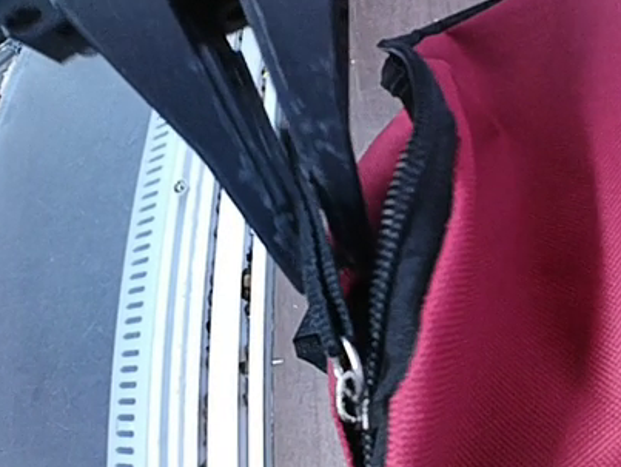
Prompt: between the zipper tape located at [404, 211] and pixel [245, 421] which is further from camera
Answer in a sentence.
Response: As for the zipper tape located at [404, 211] and pixel [245, 421], the farther away is pixel [245, 421].

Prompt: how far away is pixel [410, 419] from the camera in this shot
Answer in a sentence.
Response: The estimated depth of pixel [410, 419] from the camera is 74 mm.

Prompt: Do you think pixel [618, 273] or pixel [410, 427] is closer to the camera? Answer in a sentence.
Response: Between pixel [410, 427] and pixel [618, 273], the nearer to the camera turns out to be pixel [410, 427].

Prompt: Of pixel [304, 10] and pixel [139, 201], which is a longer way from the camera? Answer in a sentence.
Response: Checking pixel [304, 10] against pixel [139, 201], the farther from the camera turns out to be pixel [139, 201].

